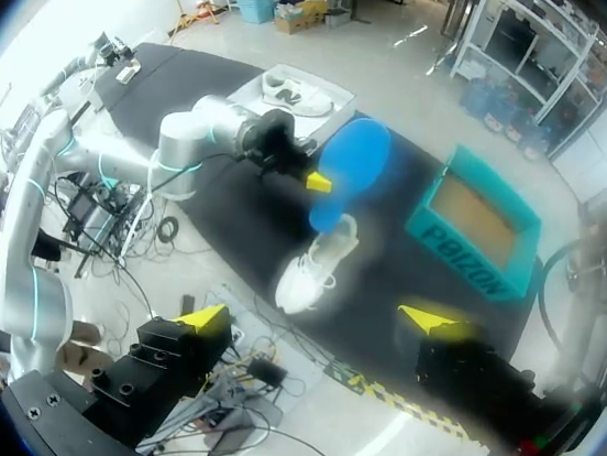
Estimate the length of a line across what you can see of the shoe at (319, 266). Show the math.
Actual size ≈ 26.8 cm
Endpoints: (278, 306), (357, 231)
Size in pixels = √((357 - 278)² + (306 - 231)²) = 109 px
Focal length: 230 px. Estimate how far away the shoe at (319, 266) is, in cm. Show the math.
Depth = focal length × actual size / size in pixels = 230 × 26.8 / 109 = 56.6 cm
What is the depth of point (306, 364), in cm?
109.8
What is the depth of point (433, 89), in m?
1.965
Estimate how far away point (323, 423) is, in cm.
102.4
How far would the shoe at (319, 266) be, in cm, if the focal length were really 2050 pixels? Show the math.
Depth = focal length × actual size / size in pixels = 2050 × 26.8 / 109 = 504.0 cm
